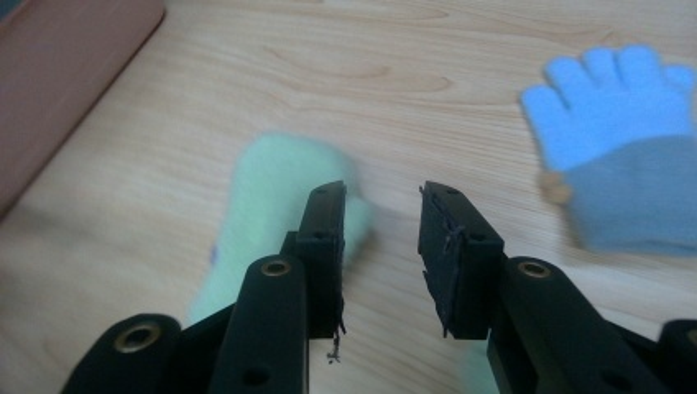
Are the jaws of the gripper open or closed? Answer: Open
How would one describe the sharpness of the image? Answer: Somewhat blurry and soft
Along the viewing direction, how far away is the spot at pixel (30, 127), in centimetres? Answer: 22.6 cm.
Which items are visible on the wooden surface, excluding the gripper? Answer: Pale green mitten-like items, a blue glove, and a reddish-brown object at the upper left
